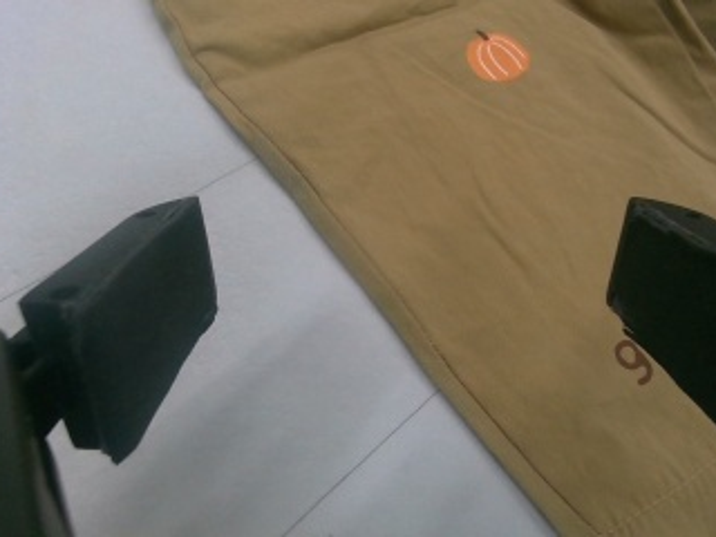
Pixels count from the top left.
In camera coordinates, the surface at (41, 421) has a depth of 0.064 m.
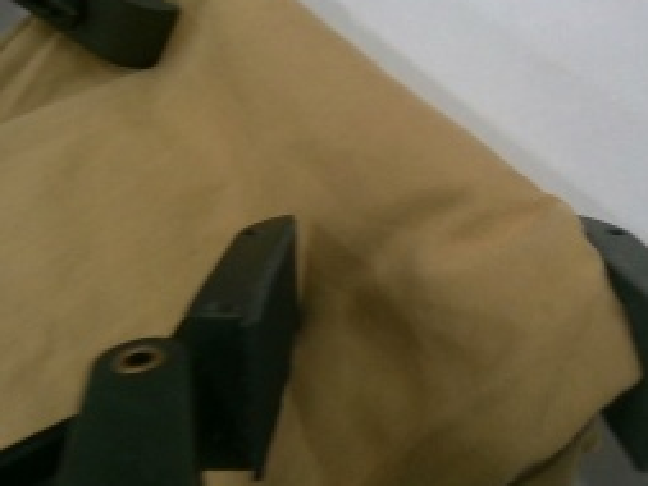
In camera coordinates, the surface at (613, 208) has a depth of 0.112 m.
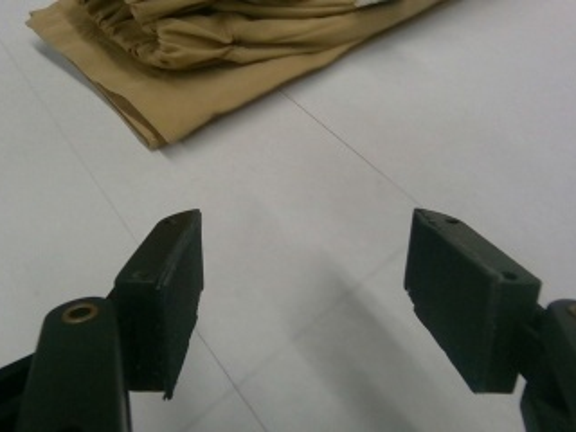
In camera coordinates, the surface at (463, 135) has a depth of 0.170 m.
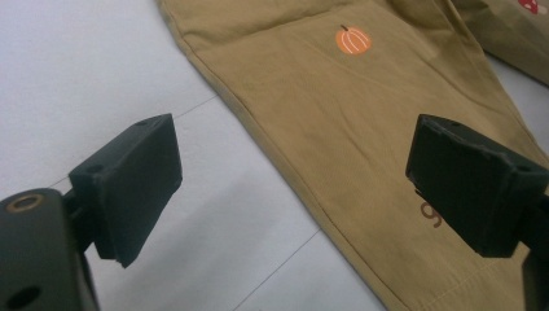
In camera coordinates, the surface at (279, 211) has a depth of 0.138 m.
